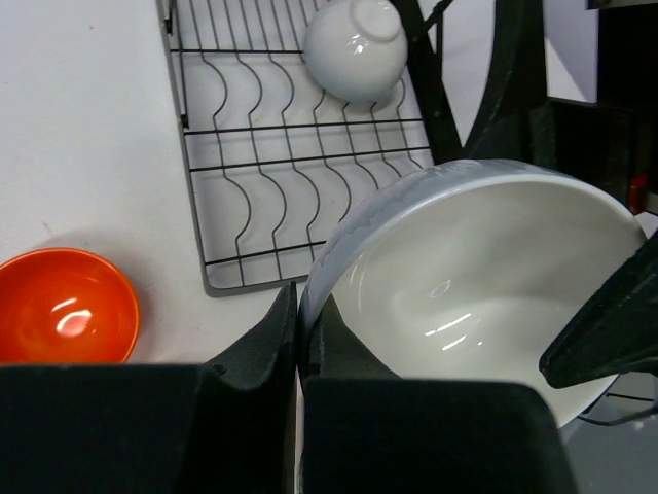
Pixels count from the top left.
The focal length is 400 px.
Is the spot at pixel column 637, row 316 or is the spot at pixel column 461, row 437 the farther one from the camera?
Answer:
The spot at pixel column 637, row 316
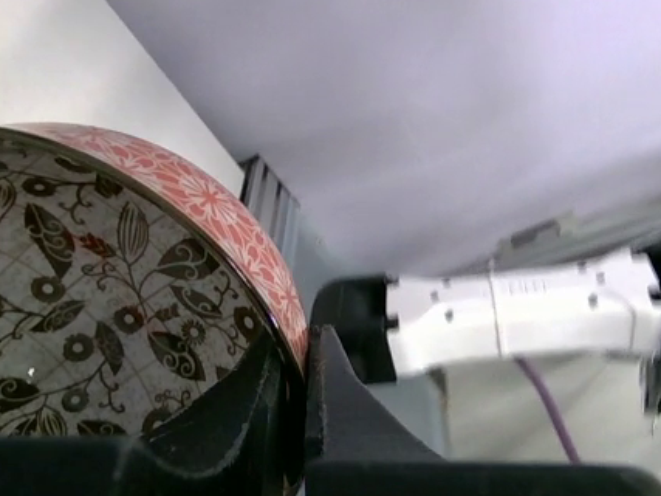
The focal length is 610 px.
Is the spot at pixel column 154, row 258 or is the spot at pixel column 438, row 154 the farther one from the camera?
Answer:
The spot at pixel column 438, row 154
